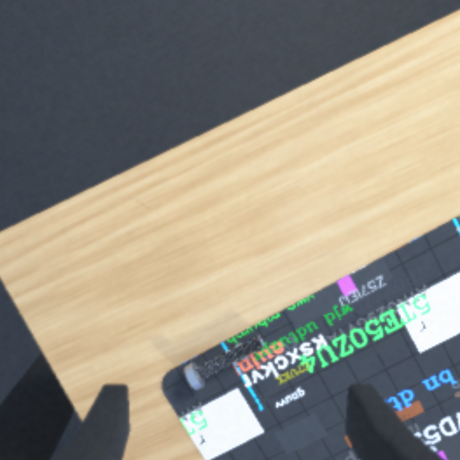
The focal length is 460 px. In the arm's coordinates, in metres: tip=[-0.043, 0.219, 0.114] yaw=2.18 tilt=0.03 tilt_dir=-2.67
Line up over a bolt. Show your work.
Bolt: pixel (221, 362)
Spot straight below the gripper: (222, 287)
Offset right in the image ~ -0.001 m
Offset up in the image ~ -0.041 m
Image right, in the arm's axes = (cos(yaw), sin(yaw)) = (cos(2.18), sin(2.18)) = (-0.572, 0.820)
Image up, in the arm's axes = (-sin(yaw), cos(yaw)) = (-0.820, -0.572)
Move = offset right * image right + offset up * image up = -0.001 * (-0.572, 0.820) + (-0.041) * (-0.820, -0.572) = (0.034, 0.023) m
Goal = tip + move = (-0.043, 0.219) + (0.034, 0.023) = (-0.009, 0.242) m
Distance to move = sqrt(0.034**2 + 0.023**2) = 0.041 m
Already lined up (within 0.02 m)? 0.041 >= 0.02, so no
